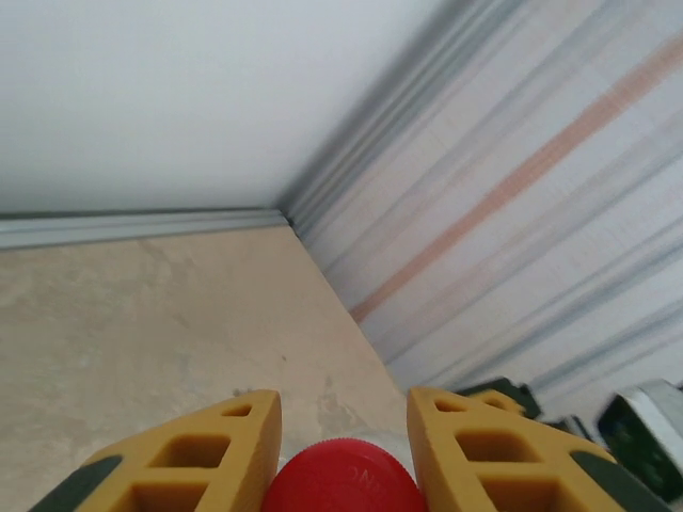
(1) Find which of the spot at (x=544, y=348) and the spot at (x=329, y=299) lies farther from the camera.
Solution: spot at (x=329, y=299)
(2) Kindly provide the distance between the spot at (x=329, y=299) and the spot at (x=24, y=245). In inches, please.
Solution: 19.5
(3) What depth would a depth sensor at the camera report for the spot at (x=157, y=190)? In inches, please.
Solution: 27.2
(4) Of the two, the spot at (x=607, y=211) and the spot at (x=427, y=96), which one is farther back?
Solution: spot at (x=427, y=96)
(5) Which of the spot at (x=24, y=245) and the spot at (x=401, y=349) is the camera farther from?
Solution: spot at (x=401, y=349)
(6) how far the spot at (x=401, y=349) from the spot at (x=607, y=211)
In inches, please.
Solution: 17.5
